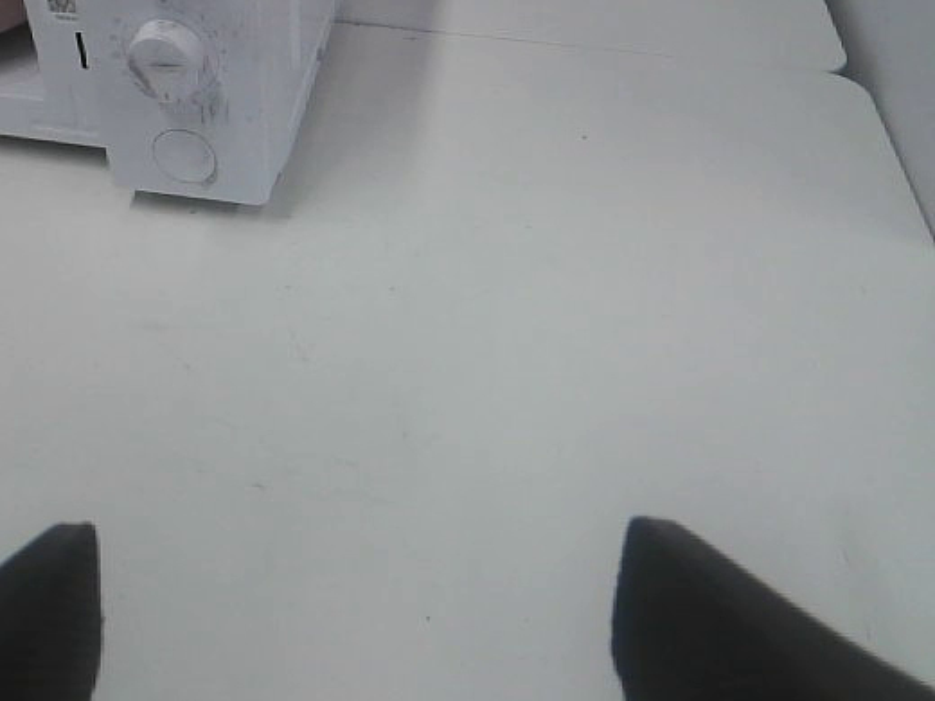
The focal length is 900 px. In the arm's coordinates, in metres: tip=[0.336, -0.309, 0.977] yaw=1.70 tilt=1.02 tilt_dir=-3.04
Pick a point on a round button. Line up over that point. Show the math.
Round button: pixel (186, 157)
Going straight down, the gripper lands: below the picture
Offset right in the picture ≈ -0.079 m
Offset up in the picture ≈ 0.344 m
Picture right, in the arm's axes = (cos(yaw), sin(yaw)) = (cos(1.70), sin(1.70)) = (-0.129, 0.992)
Picture up, in the arm's axes = (-sin(yaw), cos(yaw)) = (-0.992, -0.129)
Move = offset right · picture right + offset up · picture up = -0.079 · (-0.129, 0.992) + 0.344 · (-0.992, -0.129) = (-0.331, -0.123) m
Goal = tip + move = (0.336, -0.309) + (-0.331, -0.123) = (0.005, -0.432) m
Length of the move = √((-0.331)² + (-0.123)²) = 0.353 m
Lined up already (within 0.02 m)? 0.353 ≥ 0.02, so no
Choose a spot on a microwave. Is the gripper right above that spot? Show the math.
Microwave: pixel (169, 62)
Going straight down, the gripper lands: below the picture
Offset right in the picture ≈ -0.080 m
Offset up in the picture ≈ 0.332 m
Picture right, in the arm's axes = (cos(yaw), sin(yaw)) = (cos(1.70), sin(1.70)) = (-0.129, 0.992)
Picture up, in the arm's axes = (-sin(yaw), cos(yaw)) = (-0.992, -0.129)
Move = offset right · picture right + offset up · picture up = -0.080 · (-0.129, 0.992) + 0.332 · (-0.992, -0.129) = (-0.319, -0.122) m
Goal = tip + move = (0.336, -0.309) + (-0.319, -0.122) = (0.017, -0.431) m
Length of the move = √((-0.319)² + (-0.122)²) = 0.342 m
Lined up (within 0.02 m)? 0.342 ≥ 0.02, so no
